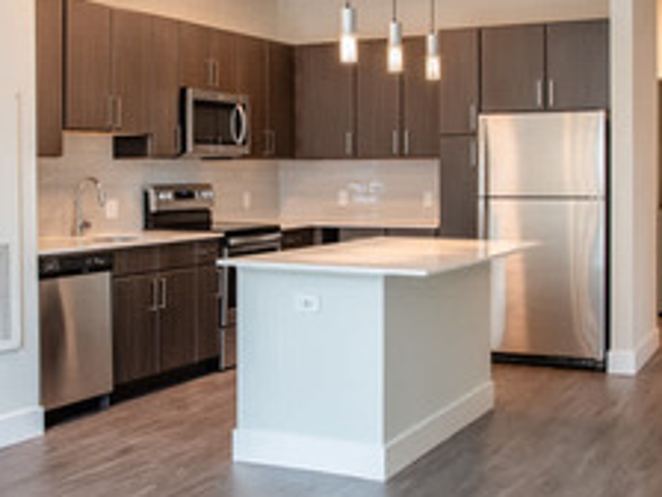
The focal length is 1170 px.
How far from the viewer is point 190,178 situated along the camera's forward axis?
784 cm

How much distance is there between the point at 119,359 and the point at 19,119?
1487 mm

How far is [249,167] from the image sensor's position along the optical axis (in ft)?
28.2

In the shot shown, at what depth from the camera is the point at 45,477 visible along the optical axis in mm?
4590

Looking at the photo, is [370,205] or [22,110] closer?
[22,110]

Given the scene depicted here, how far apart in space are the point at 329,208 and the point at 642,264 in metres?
2.41

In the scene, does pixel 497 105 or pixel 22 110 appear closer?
pixel 22 110

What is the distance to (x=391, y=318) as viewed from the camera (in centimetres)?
471

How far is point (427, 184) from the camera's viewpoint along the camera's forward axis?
28.2ft

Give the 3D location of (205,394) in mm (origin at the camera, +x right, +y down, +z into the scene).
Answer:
(-703, 818, 6428)

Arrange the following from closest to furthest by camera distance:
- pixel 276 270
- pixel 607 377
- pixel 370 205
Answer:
pixel 276 270, pixel 607 377, pixel 370 205

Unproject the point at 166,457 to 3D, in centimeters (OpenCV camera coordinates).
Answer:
(-71, 90, 496)

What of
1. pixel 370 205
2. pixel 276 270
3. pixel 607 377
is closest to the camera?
pixel 276 270

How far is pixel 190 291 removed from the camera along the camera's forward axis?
678 centimetres

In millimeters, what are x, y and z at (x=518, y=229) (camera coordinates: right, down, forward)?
(1192, -114, 7555)

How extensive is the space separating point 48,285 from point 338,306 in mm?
1574

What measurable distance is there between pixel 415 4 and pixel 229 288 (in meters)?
2.73

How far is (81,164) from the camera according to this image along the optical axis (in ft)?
22.2

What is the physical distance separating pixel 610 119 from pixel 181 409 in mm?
3213

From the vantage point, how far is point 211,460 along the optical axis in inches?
194

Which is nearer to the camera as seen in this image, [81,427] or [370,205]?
[81,427]

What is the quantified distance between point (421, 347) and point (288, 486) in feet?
3.07

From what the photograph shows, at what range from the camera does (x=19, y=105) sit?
17.2ft
